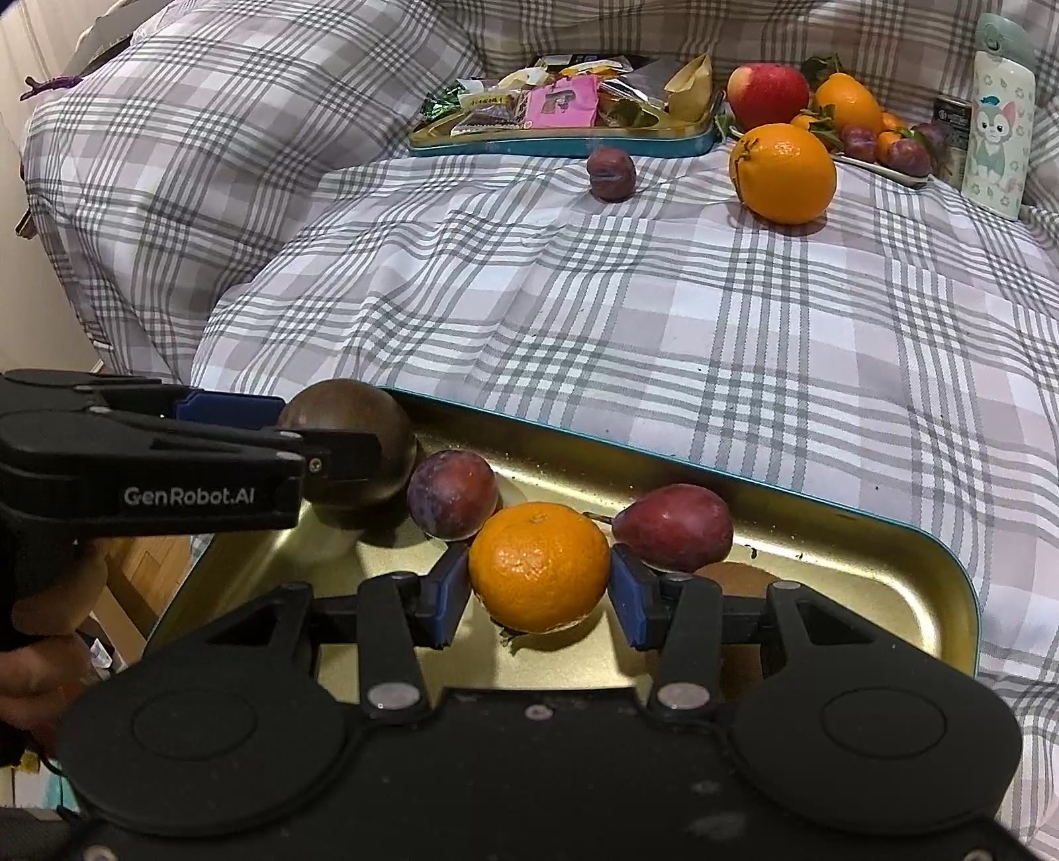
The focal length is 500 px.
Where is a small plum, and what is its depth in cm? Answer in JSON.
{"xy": [454, 495], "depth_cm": 19.2}
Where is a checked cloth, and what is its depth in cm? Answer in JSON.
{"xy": [233, 213], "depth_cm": 36.1}
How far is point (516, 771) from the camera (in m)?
0.04
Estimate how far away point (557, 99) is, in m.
0.38
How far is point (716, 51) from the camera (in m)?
0.39
